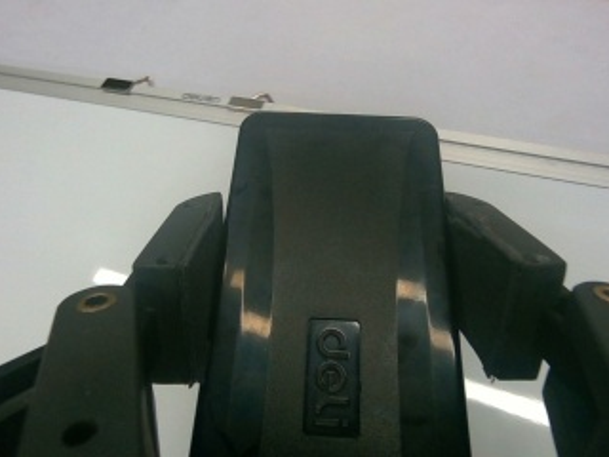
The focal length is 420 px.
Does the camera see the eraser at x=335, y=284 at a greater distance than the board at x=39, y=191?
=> No.
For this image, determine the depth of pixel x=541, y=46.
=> Around 238 mm.
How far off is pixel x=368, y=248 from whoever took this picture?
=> 82 mm.
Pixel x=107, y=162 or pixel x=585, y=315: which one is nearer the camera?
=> Should be pixel x=585, y=315.
